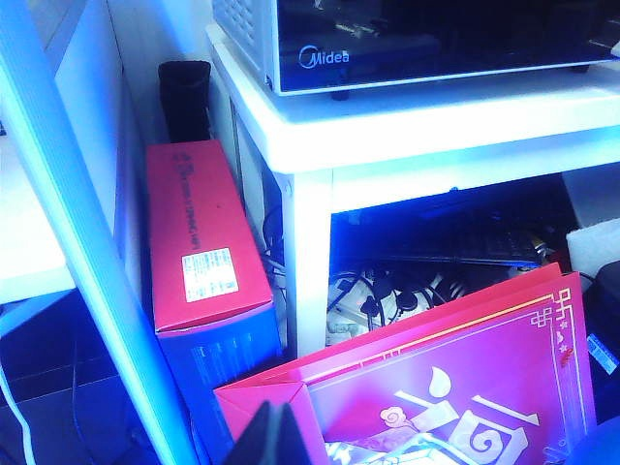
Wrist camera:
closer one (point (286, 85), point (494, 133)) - point (286, 85)
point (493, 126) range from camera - 38.3 cm
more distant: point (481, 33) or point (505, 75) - point (505, 75)
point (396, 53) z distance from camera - 34.5 cm
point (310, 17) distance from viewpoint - 31.1 cm
